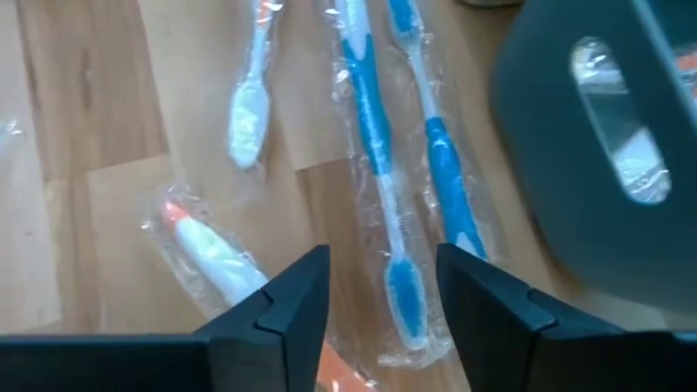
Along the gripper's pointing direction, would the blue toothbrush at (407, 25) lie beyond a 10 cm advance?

no

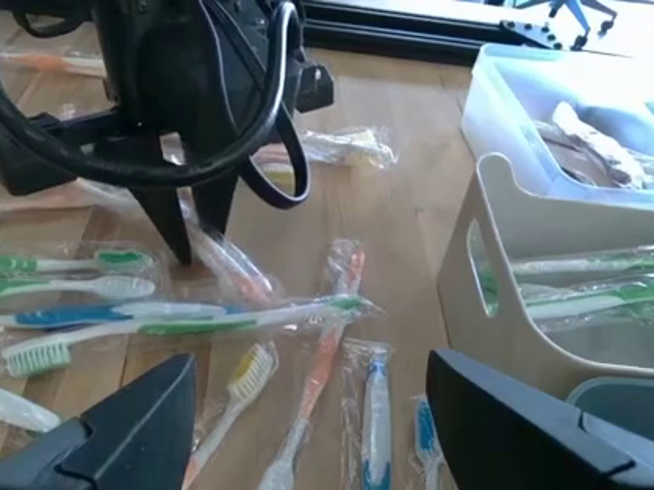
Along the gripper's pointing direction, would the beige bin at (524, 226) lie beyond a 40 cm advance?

no

